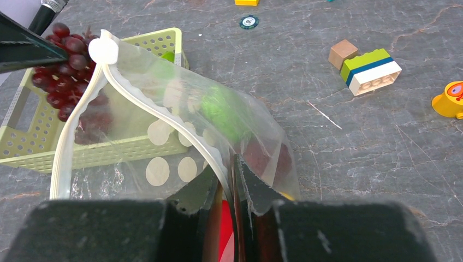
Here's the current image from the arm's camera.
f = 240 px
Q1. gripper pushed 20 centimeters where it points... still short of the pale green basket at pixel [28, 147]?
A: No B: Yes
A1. A: No

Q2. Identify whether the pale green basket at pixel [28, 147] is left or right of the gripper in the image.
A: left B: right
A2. A: left

